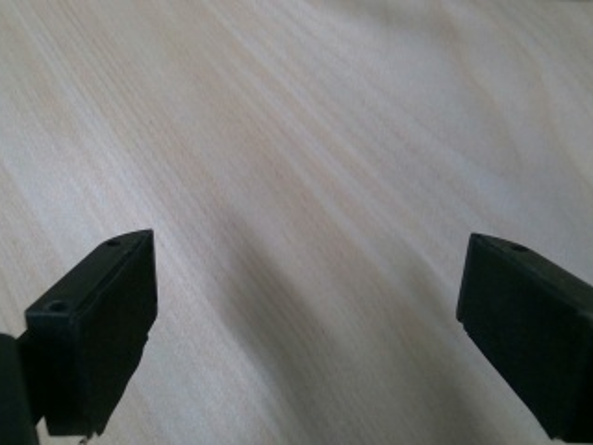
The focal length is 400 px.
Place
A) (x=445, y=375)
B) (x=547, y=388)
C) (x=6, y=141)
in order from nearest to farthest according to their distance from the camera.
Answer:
(x=547, y=388)
(x=445, y=375)
(x=6, y=141)

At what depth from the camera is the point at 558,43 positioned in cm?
12.8

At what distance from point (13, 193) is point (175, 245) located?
63 millimetres

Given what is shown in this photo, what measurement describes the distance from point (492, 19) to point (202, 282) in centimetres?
12.3

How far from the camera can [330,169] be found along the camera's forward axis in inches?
5.05

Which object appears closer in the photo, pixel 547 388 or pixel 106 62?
pixel 547 388

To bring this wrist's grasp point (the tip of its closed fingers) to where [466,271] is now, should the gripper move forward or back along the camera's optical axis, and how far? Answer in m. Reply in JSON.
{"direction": "back", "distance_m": 0.021}

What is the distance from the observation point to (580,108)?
0.125 meters

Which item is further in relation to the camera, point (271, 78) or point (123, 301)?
point (271, 78)

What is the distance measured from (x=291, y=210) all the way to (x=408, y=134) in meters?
0.043

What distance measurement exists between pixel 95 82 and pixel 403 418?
5.85 inches

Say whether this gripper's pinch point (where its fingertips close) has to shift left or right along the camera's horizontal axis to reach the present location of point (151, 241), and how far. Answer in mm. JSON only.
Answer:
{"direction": "left", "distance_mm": 34}

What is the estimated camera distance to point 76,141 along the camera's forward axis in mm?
136

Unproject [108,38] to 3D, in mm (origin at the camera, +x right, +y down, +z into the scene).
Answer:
(-68, -67, 141)

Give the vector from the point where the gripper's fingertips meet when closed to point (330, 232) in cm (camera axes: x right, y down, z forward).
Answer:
(1.0, -0.3, 1.3)

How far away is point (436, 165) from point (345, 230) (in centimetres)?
3.4

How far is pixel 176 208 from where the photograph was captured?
13.0 cm

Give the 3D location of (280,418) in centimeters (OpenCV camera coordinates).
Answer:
(-0.5, 5.8, 11.9)

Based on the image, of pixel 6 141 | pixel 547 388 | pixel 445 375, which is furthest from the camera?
pixel 6 141

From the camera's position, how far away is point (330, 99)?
131 millimetres

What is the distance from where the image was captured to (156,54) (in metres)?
0.138

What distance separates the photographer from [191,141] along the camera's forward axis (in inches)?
5.23

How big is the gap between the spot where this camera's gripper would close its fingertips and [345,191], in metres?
0.026

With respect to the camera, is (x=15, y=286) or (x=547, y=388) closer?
(x=547, y=388)

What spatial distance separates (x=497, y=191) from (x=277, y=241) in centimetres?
6.8

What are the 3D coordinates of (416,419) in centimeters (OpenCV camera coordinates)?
(3.4, 5.6, 11.6)

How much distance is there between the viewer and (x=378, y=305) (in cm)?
12.2
